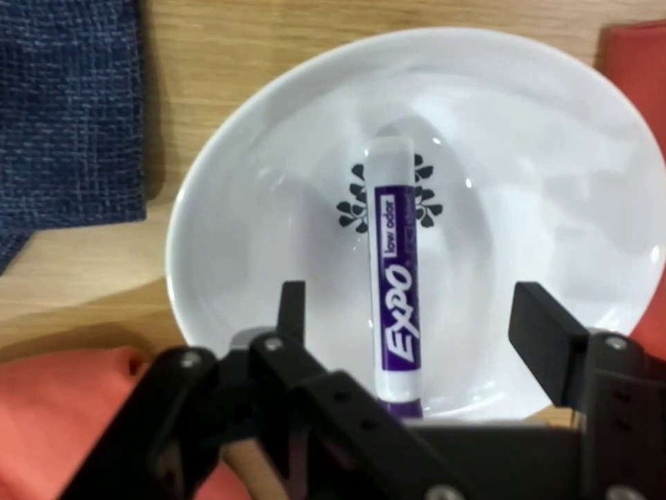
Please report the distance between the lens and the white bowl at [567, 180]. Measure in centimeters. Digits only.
16.2
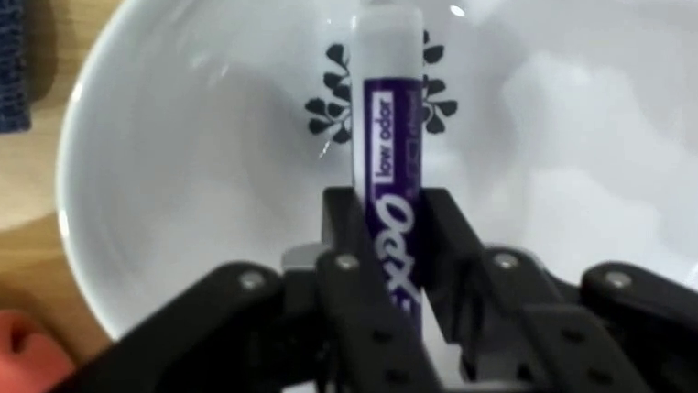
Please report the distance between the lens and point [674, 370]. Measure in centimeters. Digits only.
11.8
